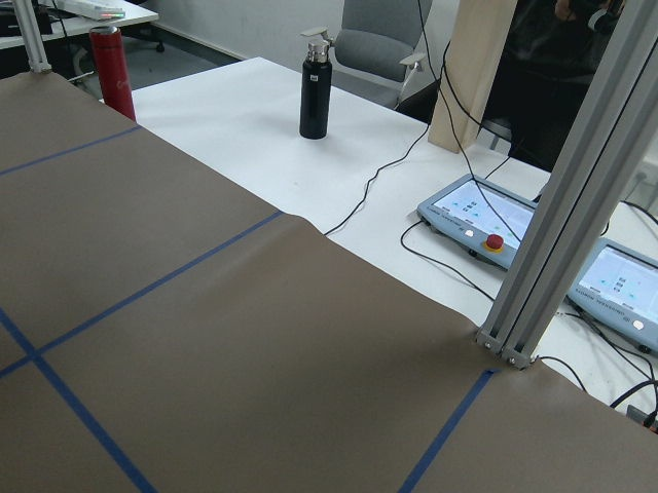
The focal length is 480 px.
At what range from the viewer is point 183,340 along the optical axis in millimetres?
569

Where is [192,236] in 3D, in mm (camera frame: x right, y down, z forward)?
(-207, -12, 717)

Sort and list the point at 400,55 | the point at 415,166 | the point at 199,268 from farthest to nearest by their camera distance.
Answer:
the point at 400,55
the point at 415,166
the point at 199,268

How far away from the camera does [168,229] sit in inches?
28.64

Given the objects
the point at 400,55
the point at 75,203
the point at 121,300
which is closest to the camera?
the point at 121,300

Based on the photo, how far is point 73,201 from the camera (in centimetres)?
76.1

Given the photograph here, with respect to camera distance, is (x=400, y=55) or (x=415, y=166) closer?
(x=415, y=166)

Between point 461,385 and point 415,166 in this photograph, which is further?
point 415,166

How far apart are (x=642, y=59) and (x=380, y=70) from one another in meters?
2.156

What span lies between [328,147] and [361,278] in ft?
1.935

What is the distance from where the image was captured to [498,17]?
1.031 meters

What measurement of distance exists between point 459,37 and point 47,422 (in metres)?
1.070

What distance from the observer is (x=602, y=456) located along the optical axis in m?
0.496

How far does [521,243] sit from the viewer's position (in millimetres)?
495

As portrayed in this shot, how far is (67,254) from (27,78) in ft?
2.257

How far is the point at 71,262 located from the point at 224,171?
0.463 m

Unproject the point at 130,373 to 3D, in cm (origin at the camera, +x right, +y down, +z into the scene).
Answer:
(-22.3, 14.3, 52.9)

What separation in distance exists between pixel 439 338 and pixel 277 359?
206 millimetres

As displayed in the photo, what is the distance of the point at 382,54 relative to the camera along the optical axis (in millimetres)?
2337

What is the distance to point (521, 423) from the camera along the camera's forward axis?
1.703 ft

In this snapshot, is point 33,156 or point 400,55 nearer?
point 33,156

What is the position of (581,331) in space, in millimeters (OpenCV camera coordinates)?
(407, 140, 769)

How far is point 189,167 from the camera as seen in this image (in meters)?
0.868
